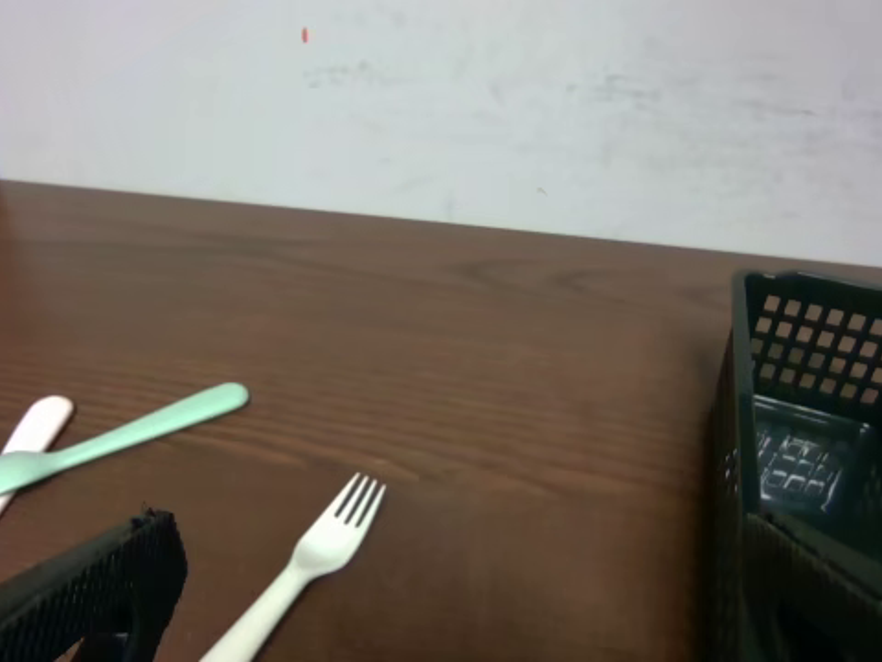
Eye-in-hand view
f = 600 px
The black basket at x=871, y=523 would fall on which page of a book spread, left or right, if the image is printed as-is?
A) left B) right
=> B) right
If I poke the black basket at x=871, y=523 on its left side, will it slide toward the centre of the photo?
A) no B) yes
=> A) no
